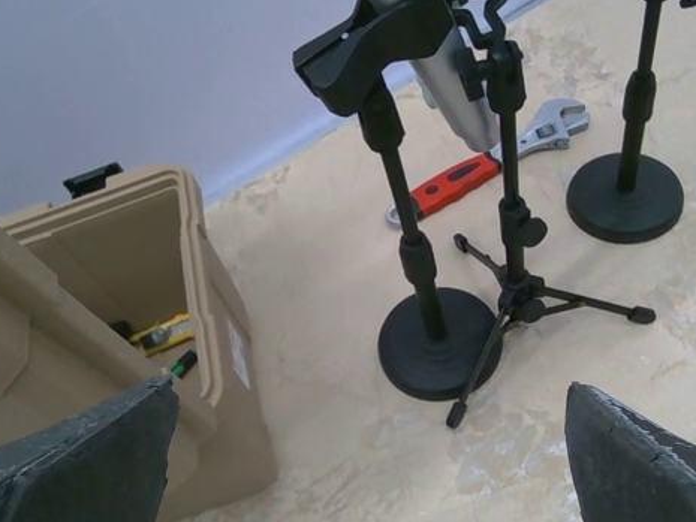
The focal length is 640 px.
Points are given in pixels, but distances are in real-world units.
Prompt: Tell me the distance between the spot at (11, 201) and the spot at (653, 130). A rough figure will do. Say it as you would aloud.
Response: six hundred sixty millimetres

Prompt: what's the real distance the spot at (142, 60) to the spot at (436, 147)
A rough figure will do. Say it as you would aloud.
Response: three hundred fourteen millimetres

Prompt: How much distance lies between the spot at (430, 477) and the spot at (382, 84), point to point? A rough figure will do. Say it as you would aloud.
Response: three hundred seven millimetres

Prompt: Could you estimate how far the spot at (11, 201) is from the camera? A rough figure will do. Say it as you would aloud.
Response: six hundred sixty-five millimetres

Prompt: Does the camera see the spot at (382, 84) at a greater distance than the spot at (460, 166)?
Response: no

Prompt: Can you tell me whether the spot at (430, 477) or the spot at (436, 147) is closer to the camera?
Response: the spot at (430, 477)

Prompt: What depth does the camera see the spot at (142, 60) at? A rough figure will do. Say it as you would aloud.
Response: six hundred fifty-one millimetres

